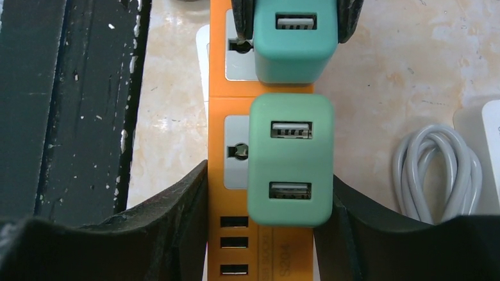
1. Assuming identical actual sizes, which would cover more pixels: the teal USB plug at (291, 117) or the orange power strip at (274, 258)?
The teal USB plug
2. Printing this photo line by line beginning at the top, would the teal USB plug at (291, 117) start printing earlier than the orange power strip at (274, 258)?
Yes
